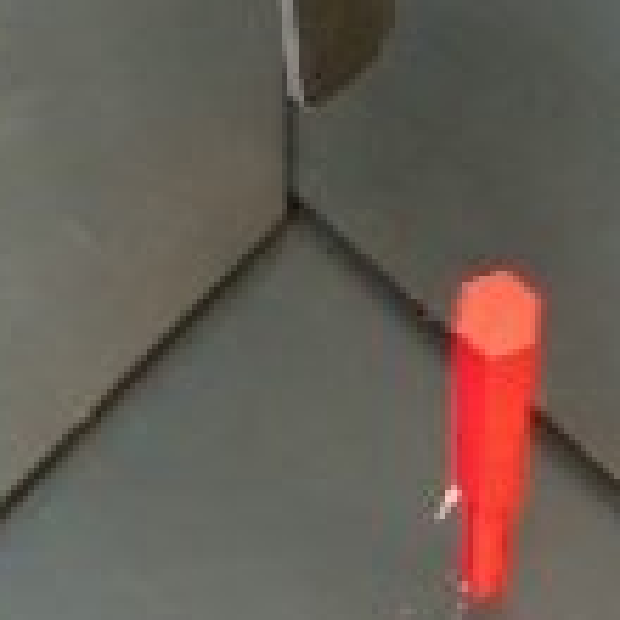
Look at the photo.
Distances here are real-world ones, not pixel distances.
The Euclidean distance from point x=70, y=589 to point x=397, y=493 measures 11.4 cm.
In the comparison between point x=70, y=589 and point x=284, y=301, the closer to the camera is point x=70, y=589.
Point x=132, y=459 lies at roughly 33.4 cm from the camera.
The distance of point x=132, y=459 from point x=284, y=301 is about 7.7 cm.
